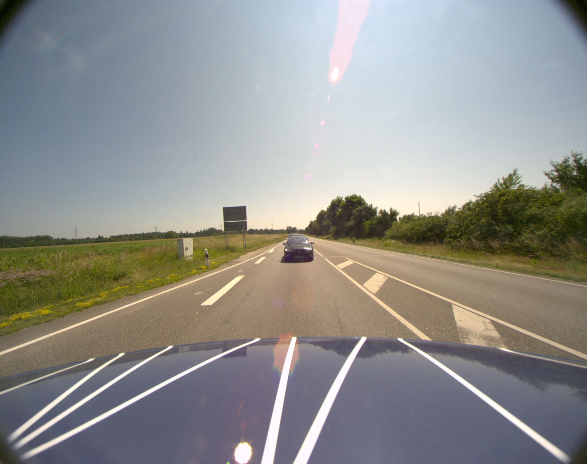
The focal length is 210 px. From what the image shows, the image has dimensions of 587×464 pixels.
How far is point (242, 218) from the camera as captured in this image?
66.5 ft

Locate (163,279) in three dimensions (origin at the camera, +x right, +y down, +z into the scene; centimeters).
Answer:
(-544, 187, 854)

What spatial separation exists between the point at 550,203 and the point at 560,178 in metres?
3.24

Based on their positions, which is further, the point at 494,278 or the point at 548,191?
the point at 548,191

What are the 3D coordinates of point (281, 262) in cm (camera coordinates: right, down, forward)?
(-77, 163, 1191)

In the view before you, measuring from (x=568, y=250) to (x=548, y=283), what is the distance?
6.85 metres

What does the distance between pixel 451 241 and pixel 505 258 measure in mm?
6255

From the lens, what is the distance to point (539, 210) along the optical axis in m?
11.9

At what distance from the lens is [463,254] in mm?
11884

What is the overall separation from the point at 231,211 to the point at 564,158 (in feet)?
82.7

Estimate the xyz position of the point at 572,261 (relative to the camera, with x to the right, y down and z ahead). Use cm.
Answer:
(1202, 116, 892)

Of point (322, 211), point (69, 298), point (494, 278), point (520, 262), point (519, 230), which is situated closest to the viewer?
point (69, 298)

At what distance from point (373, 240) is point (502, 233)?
56.4ft

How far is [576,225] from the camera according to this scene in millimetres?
9679

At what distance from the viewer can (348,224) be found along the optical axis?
41410 mm

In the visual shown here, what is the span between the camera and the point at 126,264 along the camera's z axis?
10182mm

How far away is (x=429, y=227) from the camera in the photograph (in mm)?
18977

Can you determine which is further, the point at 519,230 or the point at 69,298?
the point at 519,230

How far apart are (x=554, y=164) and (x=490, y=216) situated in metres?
5.39

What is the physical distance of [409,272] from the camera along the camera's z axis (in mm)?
8099

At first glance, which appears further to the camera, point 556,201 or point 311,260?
point 556,201

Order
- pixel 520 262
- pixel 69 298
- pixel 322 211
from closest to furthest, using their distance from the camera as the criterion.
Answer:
pixel 69 298 < pixel 520 262 < pixel 322 211

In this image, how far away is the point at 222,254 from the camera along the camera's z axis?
1647 centimetres
